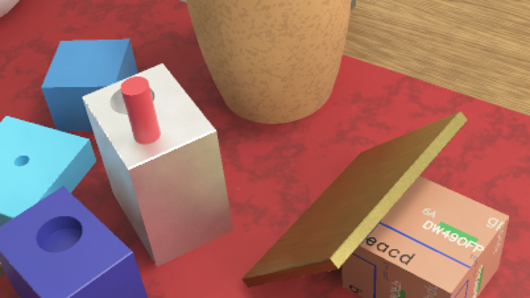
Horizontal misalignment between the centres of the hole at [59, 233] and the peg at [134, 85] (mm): 56
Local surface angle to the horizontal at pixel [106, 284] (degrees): 90
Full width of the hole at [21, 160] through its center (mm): 9
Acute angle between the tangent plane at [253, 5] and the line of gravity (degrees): 1
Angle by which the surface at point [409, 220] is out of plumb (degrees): 90
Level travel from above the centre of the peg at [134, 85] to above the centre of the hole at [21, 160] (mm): 98
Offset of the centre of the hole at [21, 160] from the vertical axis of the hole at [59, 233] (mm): 90
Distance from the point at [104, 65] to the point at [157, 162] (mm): 133
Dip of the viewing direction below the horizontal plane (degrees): 44
